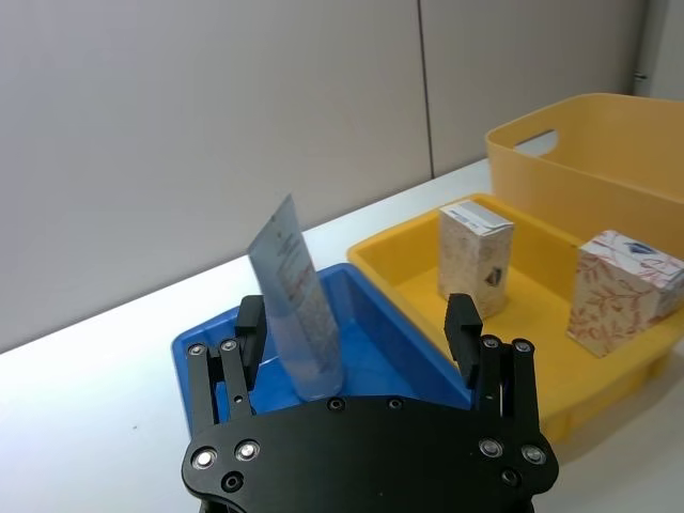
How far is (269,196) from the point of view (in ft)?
1.743

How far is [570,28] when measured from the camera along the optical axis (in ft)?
2.012

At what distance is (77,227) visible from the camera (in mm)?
444

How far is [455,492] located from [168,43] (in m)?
0.446

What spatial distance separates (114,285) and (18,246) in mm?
104

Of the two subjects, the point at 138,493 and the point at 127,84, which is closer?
the point at 138,493

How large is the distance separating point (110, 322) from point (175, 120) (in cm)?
24.6

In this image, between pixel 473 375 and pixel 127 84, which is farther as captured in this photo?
pixel 127 84

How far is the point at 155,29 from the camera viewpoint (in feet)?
1.288

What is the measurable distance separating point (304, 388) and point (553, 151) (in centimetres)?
41.4

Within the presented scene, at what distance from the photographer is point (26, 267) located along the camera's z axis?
439 millimetres

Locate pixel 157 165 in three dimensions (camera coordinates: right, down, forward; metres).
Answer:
(-0.198, -0.099, 0.451)

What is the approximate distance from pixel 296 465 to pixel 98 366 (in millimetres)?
419

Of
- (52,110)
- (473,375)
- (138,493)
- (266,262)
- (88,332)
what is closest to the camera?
(473,375)

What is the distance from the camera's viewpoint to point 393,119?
21.86 inches

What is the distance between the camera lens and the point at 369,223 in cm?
56.1

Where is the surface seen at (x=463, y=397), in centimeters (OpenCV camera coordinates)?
(7.5, 8.6, 25.9)

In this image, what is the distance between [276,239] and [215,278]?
28.5 centimetres

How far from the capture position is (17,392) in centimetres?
42.3

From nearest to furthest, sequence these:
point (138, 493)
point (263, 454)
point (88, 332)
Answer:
1. point (263, 454)
2. point (138, 493)
3. point (88, 332)

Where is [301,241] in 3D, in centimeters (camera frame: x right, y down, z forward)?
(-2.7, -1.1, 29.4)

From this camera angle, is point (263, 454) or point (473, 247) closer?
point (263, 454)

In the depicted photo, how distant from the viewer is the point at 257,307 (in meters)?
0.170
